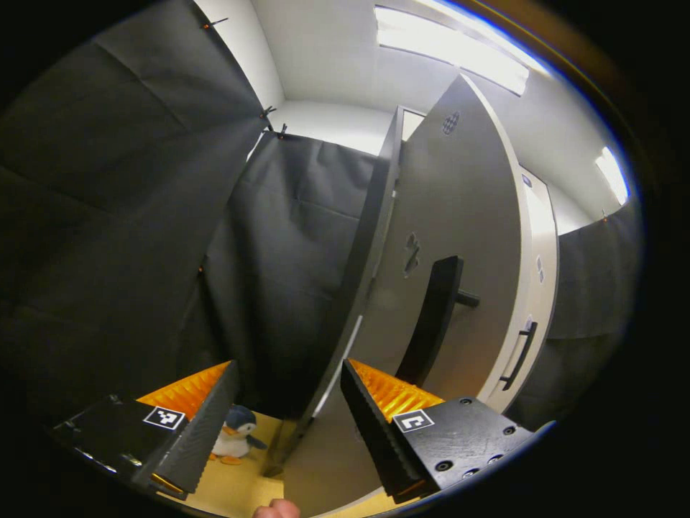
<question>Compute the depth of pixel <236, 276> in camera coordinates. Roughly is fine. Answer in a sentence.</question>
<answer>In this image, the depth of pixel <236, 276> is roughly 77 cm.</answer>
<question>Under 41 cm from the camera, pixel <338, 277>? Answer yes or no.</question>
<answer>No</answer>
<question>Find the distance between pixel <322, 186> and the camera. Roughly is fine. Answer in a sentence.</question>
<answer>Looking through the camera, pixel <322, 186> is about 97 cm away.</answer>
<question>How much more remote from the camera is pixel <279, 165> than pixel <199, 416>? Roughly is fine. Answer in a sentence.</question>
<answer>Measured from the camera, pixel <279, 165> sits behind pixel <199, 416> by 88 cm.</answer>
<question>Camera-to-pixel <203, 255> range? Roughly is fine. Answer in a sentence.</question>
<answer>The camera is separated from pixel <203, 255> by 76 cm.</answer>
